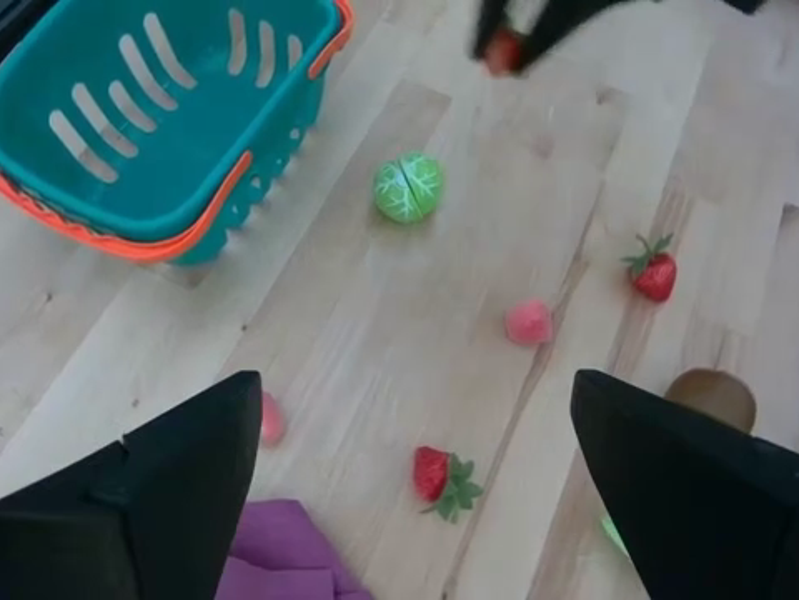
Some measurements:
For a person facing the camera, which one is on their left, the green ball or the small red fruit at (653,267)?
the small red fruit
Splitting the picture with one vertical line so the green ball and the small red fruit at (653,267) land on different sides, which side gets the small red fruit at (653,267): left or right?
right
